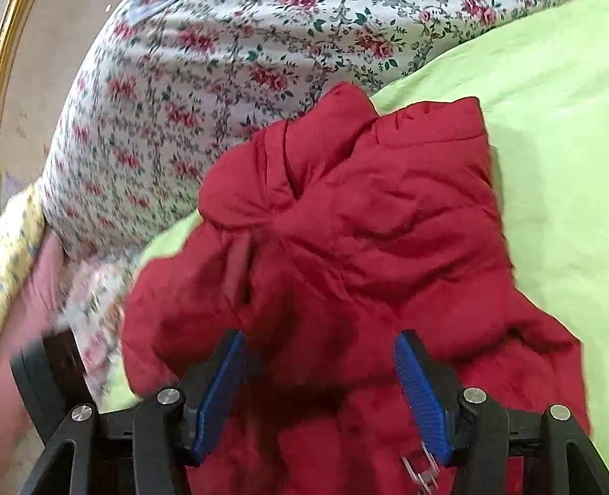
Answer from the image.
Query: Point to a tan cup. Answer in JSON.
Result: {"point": null}
Query: I want to know how far the spot at (83, 116) is from the red jacket at (361, 220). Answer in cm. Answer in JSON.
Result: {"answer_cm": 52.0}
Query: What depth would a depth sensor at the camera report for the spot at (117, 199)? Answer in cm. Answer in JSON.
Result: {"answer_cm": 55.6}
